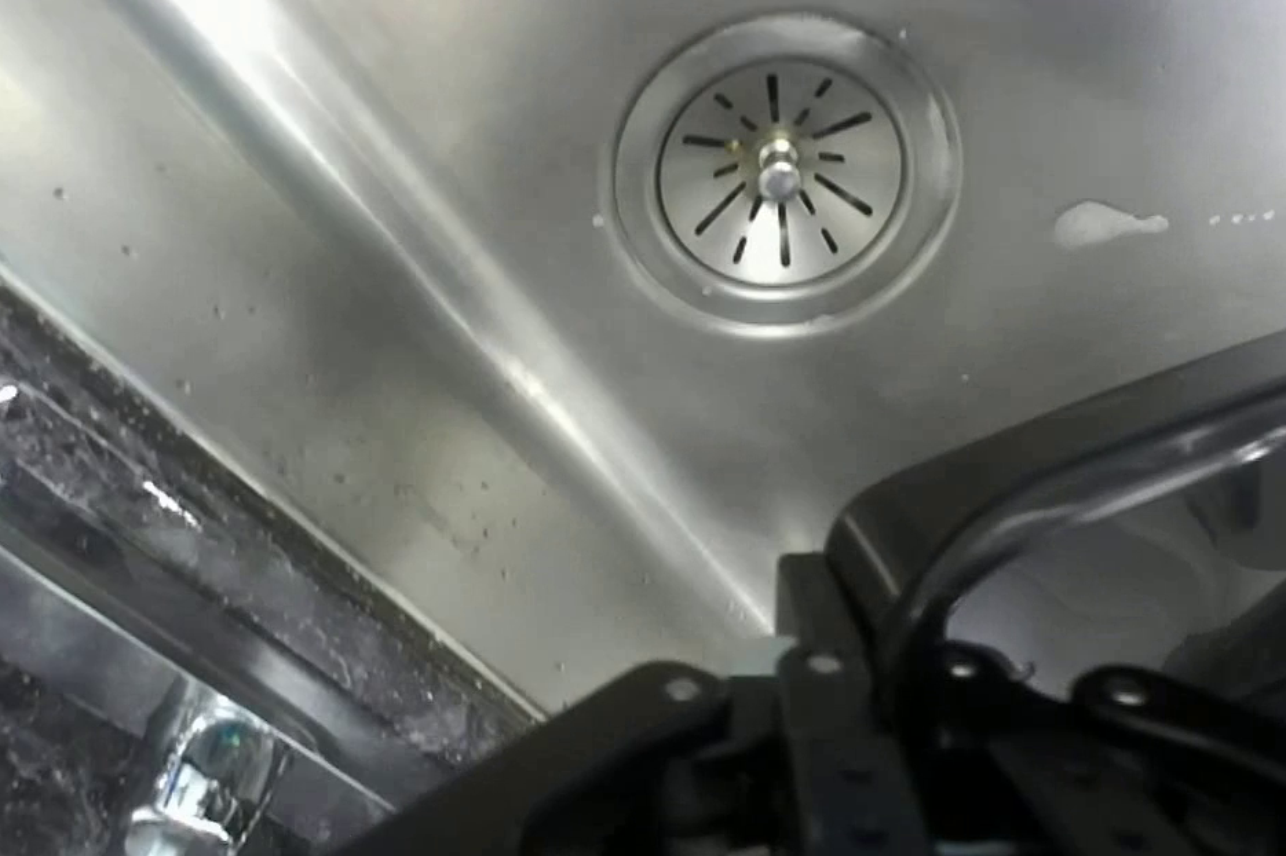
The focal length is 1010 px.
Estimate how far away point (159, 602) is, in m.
0.291
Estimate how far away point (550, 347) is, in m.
0.383
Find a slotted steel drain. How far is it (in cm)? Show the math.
Location: (789, 160)
Edge pixels: (639, 261), (928, 84)
Size in pixels = sqrt((928 - 639)^2 + (261 - 84)^2) = 339 px
Actual size ≈ 10.8 cm
Depth = focal length * actual size / size in pixels = 1010 * 10.8 / 339 = 32.2 cm
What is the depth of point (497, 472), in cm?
38.1
